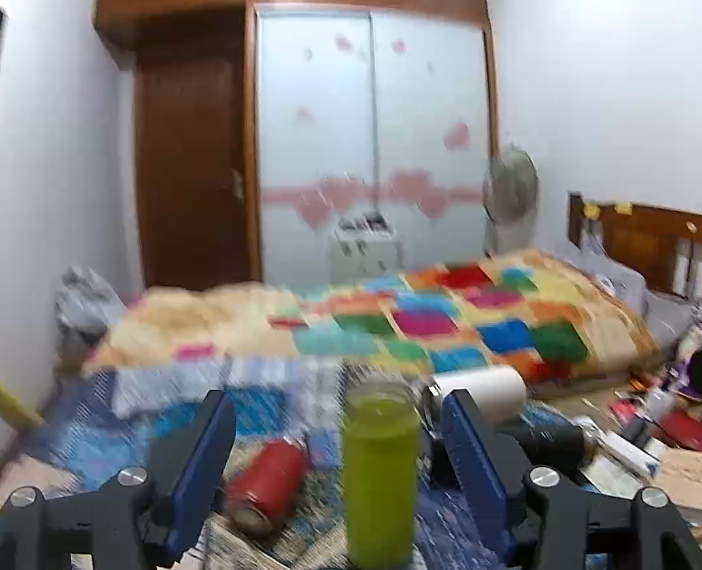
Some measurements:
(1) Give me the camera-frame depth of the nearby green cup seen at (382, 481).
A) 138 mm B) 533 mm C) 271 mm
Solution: C
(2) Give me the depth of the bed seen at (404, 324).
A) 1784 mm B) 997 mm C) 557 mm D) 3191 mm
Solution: B
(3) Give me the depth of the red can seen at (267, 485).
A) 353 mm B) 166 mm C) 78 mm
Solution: A
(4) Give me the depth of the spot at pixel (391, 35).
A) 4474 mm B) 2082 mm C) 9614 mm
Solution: B
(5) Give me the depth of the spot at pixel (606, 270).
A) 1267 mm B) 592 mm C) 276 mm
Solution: A
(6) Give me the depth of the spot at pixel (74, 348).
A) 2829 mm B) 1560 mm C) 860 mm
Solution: B
